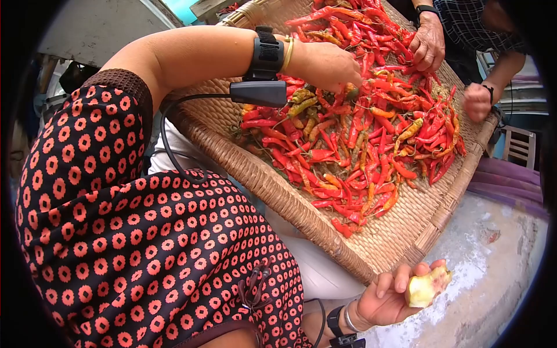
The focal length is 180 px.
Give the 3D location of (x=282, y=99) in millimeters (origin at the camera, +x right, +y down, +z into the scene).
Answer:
(0, -84, 207)

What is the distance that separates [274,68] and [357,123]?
0.663ft

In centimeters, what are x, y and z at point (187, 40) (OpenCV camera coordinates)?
(-9.6, -12.9, 12.5)

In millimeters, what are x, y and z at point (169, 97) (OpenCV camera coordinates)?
(-159, -100, 199)

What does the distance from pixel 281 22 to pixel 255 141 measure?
0.806 ft

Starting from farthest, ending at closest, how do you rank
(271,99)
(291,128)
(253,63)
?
(291,128)
(271,99)
(253,63)

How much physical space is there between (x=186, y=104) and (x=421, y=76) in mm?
523

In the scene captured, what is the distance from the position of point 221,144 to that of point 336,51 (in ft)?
0.682

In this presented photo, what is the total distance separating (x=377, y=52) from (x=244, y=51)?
0.299 meters

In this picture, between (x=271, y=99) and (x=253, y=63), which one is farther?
(x=271, y=99)

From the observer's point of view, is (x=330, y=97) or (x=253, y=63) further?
(x=330, y=97)

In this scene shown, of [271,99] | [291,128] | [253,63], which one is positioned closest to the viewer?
[253,63]

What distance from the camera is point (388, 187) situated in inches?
13.19

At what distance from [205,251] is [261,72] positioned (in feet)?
0.675

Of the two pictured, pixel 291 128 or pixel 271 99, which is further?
pixel 291 128

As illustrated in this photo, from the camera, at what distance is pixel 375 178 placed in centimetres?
33.8

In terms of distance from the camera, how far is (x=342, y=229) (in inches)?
13.34

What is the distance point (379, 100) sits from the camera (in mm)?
299

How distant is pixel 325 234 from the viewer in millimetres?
244

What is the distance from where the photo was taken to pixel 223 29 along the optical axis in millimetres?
144

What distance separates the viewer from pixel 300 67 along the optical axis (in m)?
0.200

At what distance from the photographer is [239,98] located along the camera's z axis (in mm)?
206

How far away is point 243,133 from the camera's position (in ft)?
1.012
